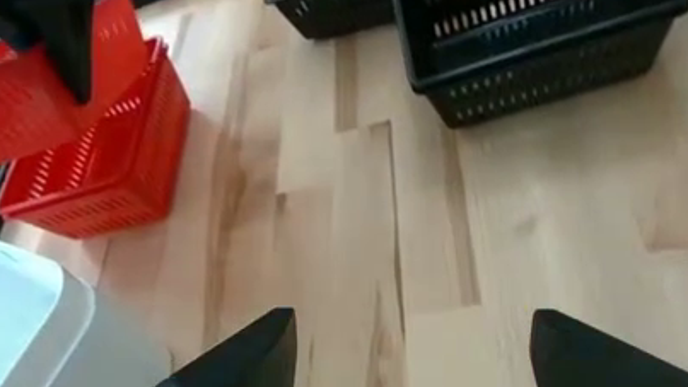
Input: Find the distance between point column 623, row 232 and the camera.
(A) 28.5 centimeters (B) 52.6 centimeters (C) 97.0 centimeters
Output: (A) 28.5 centimeters
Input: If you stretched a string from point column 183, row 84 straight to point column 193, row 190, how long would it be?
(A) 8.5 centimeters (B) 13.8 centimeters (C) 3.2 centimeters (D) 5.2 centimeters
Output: (B) 13.8 centimeters
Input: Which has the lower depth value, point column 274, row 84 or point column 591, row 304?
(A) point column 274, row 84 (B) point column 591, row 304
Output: (B) point column 591, row 304
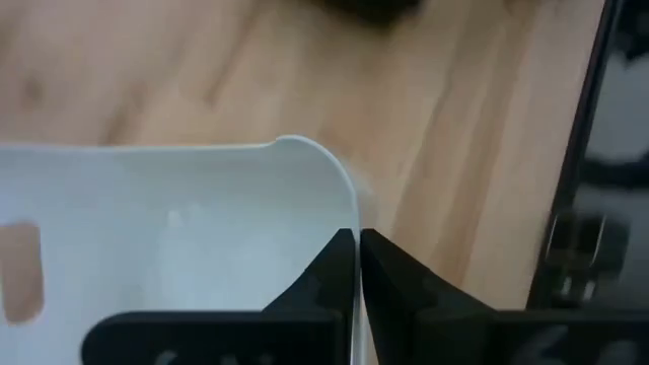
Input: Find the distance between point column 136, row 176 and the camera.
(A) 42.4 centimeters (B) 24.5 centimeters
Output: (B) 24.5 centimeters
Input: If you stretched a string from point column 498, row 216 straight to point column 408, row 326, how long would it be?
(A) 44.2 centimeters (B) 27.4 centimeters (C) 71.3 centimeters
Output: (B) 27.4 centimeters
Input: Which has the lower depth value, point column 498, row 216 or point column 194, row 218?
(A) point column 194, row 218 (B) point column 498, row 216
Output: (A) point column 194, row 218
